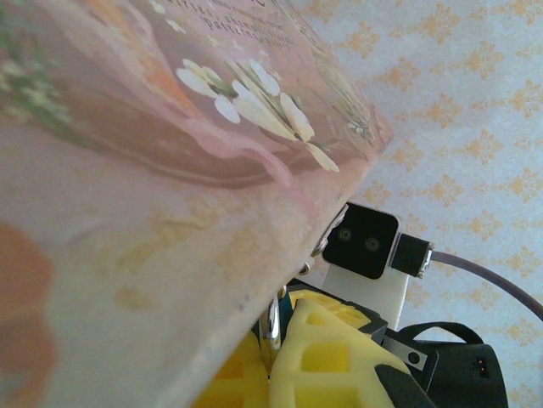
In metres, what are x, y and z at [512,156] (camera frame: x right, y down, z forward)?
(0.415, -0.081, 0.559)

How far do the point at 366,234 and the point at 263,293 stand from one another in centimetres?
15.1

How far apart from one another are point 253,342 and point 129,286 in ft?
0.09

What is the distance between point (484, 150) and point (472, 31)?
196 mm

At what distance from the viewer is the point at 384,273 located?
0.671 ft

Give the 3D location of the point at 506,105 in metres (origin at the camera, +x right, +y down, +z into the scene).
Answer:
(0.393, -0.163, 0.543)

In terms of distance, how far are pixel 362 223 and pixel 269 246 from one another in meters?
0.14

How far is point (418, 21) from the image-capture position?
553 mm

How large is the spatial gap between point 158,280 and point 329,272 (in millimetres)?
181

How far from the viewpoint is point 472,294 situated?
0.64 metres

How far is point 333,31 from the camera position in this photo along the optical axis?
0.60 metres

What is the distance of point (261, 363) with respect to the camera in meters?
0.06

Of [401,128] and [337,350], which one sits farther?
[401,128]

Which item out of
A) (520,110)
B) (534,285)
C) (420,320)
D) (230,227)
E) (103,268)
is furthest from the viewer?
(420,320)

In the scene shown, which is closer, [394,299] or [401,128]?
[394,299]

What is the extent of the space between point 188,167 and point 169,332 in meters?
0.04

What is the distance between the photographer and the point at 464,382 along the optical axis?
22.1 centimetres

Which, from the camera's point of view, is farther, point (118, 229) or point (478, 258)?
point (478, 258)

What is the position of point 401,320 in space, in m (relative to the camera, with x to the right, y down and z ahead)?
(0.281, 0.242, 0.694)

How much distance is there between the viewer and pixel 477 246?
61.2 cm

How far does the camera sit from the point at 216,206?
0.244ft

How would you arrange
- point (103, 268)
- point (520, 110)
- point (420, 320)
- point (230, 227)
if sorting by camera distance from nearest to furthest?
point (103, 268) < point (230, 227) < point (520, 110) < point (420, 320)

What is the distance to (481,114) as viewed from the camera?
21.95 inches
